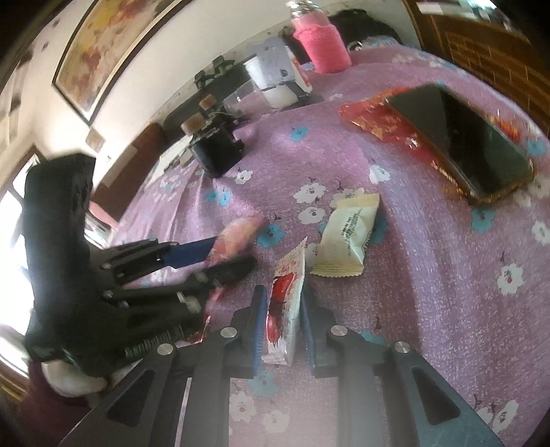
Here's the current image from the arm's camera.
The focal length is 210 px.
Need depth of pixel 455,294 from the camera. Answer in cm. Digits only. 7.7
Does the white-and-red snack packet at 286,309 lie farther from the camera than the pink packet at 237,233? Nope.
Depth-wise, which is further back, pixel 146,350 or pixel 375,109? pixel 375,109
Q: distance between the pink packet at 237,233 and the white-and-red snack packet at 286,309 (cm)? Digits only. 7.9
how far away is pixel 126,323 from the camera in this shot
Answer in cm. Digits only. 7.5
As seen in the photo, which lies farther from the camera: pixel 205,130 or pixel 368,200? pixel 205,130
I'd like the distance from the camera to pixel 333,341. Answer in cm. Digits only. 7.2
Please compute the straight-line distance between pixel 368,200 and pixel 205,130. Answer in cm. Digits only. 24.1
